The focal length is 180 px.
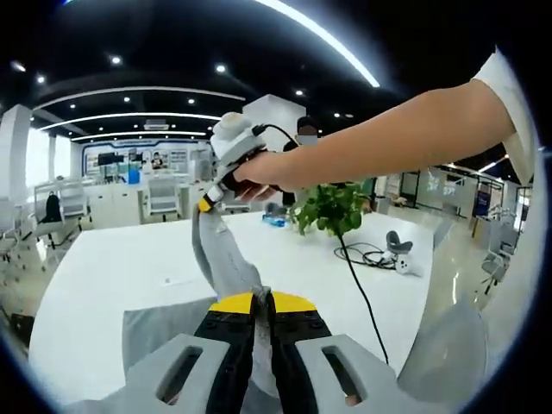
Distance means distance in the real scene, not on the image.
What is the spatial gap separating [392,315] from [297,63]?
3.30 m

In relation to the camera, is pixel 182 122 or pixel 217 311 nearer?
pixel 217 311

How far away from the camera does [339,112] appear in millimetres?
3833

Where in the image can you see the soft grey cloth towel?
[226,263]

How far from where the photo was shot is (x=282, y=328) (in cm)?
7.1

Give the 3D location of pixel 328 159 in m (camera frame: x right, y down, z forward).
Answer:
(0.069, -0.063, 0.208)

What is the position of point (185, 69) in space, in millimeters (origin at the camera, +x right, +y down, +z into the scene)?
(-1524, -2509, 2247)

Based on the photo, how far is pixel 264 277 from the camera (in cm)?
57.1

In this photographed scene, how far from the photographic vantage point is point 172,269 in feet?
1.74

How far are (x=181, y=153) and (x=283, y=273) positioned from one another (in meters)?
6.08

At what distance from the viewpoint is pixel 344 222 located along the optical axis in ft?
2.54

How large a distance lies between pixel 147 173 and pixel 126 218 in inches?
36.72

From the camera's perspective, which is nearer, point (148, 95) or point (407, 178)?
point (148, 95)

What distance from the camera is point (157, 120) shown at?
15.159 ft

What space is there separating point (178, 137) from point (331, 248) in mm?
6526

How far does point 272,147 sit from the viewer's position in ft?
11.03

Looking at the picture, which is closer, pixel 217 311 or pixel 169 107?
pixel 217 311

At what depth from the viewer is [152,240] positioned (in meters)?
0.71

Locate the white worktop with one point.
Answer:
(103, 276)
